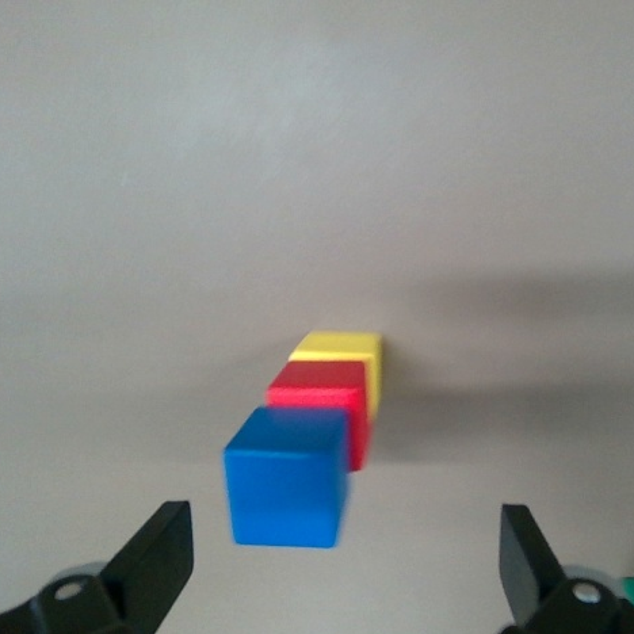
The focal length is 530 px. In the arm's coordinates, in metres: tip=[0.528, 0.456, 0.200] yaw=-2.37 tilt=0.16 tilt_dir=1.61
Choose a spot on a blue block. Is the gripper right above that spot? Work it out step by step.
Blue block: at (286, 478)
Spot straight below the gripper: (399, 346)
Error right in the image ≈ -0.035 m
Error up in the image ≈ -0.015 m
Image right, in the arm's axes = (cos(yaw), sin(yaw)) = (cos(-2.37), sin(-2.37)) = (-0.717, -0.697)
Image up, in the arm's axes = (-sin(yaw), cos(yaw)) = (0.697, -0.717)
Move = error right × image right + error up × image up = -0.035 × (-0.717, -0.697) + (-0.015) × (0.697, -0.717) = (0.015, 0.035) m
Goal = tip + move = (0.528, 0.456) + (0.015, 0.035) = (0.543, 0.491) m
Distance to move = √(0.015² + 0.035²) = 0.038 m
Lined up (within 0.02 m)? 0.038 ≥ 0.02, so no
